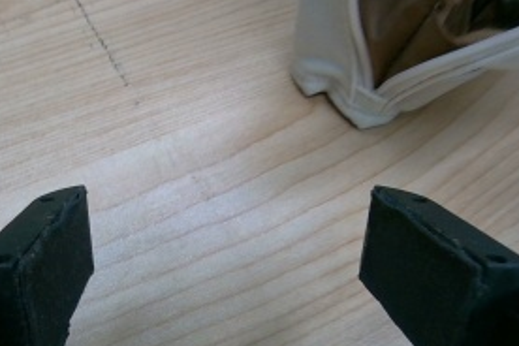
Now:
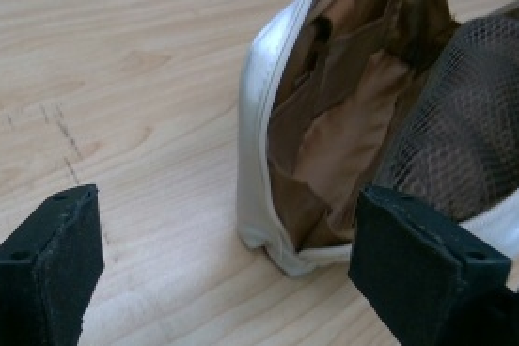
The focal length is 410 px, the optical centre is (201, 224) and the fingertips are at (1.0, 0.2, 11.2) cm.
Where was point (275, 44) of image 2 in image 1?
out of view
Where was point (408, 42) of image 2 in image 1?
out of view
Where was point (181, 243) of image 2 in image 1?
[220, 87]
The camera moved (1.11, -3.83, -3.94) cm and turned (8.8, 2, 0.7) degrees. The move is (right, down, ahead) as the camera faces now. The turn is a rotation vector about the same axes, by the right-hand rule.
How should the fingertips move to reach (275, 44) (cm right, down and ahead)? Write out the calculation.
In image 1: out of view, so can't triangulate
Depth ≈ 14.3 cm
Right of the camera = (x − centre x) × depth / focal length = (275 − 201) × 14.3 / 410 = 2.6 cm
Down from the camera = (y − centre y) × depth / focal length = (44 − 224) × 14.3 / 410 = -6.3 cm
Offset = (right, down, depth) − fingertips = (2.6, -6.3, 14.3) − (1.0, 0.2, 11.2) = (1.6, -6.5, 3.1) cm
Between the fingers? no
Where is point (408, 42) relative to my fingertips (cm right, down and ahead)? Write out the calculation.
In image 1: out of view, so can't triangulate
Depth ≈ 28.6 cm
Right of the camera ≈ 14.6 cm
Down from the camera ≈ -12.8 cm
Offset = (right, down, depth) − fingertips = (14.6, -12.8, 28.6) − (1.0, 0.2, 11.2) = (13.6, -13.0, 17.4) cm
Between the fingers? no
